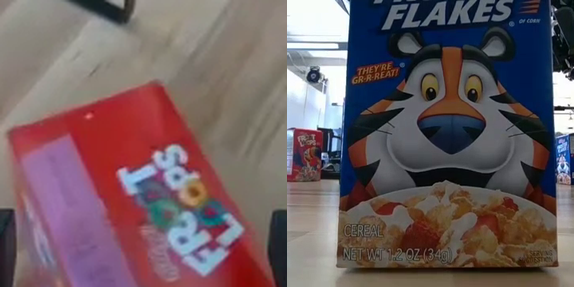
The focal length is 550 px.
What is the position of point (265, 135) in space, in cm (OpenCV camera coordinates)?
(6.1, -0.4, 27.9)

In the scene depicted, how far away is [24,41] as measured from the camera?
29.3 cm

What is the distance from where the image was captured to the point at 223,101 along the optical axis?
287 millimetres

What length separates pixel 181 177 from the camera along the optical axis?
0.399ft

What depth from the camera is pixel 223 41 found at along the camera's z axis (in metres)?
0.309

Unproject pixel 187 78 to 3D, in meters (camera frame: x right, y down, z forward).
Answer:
(0.023, -0.035, 0.293)

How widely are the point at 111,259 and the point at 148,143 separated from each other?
2.9cm

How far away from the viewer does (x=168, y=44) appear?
303 millimetres

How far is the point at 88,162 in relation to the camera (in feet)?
0.398

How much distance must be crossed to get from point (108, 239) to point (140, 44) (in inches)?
7.98

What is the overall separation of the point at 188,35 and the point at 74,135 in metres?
0.196

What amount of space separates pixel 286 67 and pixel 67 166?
0.692 ft

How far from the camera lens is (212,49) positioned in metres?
0.304

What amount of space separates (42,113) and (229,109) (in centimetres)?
9.5

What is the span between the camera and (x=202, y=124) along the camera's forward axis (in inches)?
10.95

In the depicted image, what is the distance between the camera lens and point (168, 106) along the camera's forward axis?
0.132m

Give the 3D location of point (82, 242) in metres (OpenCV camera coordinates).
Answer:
(-0.013, 0.020, 0.112)

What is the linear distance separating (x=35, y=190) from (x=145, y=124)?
30 millimetres
